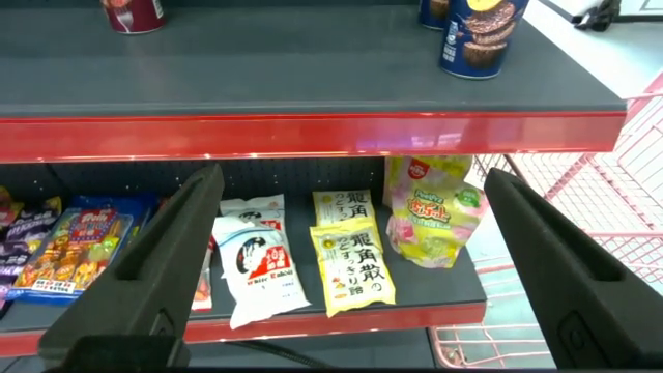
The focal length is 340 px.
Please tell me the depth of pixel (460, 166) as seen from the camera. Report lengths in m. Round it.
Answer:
0.58 m.
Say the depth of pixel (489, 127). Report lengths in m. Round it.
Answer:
0.31 m.
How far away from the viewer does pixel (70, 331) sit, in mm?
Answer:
66 mm.
